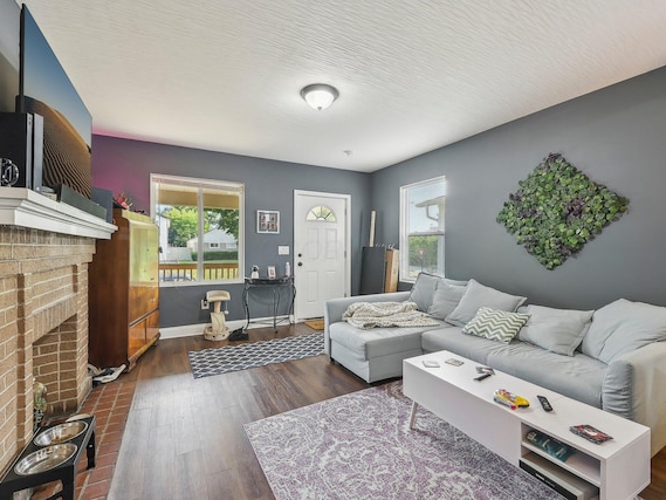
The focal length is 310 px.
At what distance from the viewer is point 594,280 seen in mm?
2639

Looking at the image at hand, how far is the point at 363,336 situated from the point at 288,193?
2824mm

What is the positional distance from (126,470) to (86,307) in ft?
4.67

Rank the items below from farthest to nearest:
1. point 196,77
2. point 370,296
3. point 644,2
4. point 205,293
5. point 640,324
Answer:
point 205,293 → point 370,296 → point 196,77 → point 640,324 → point 644,2

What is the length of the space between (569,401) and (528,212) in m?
2.00

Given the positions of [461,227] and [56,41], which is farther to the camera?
[461,227]

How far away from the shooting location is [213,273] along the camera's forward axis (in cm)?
438

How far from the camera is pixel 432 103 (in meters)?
2.85

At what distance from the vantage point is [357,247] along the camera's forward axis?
544 centimetres

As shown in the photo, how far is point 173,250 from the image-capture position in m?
4.17

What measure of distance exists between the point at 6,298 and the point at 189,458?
1.24 meters

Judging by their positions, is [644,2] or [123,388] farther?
[123,388]

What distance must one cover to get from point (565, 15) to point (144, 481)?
136 inches

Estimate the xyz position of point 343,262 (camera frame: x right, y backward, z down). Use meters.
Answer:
(0.19, -5.35, 0.23)

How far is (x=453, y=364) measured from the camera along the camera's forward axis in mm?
2101

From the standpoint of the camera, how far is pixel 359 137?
147 inches

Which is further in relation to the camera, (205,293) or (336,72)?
(205,293)

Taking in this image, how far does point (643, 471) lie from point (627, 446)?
208 mm

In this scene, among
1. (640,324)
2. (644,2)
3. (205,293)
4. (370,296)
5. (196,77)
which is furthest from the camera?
(205,293)

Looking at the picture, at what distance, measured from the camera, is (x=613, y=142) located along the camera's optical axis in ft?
8.31

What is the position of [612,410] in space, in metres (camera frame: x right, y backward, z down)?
(1.53, -1.67, 0.88)

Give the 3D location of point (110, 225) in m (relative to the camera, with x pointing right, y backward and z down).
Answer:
(-1.85, -2.57, -0.20)

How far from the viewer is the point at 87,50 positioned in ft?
6.85
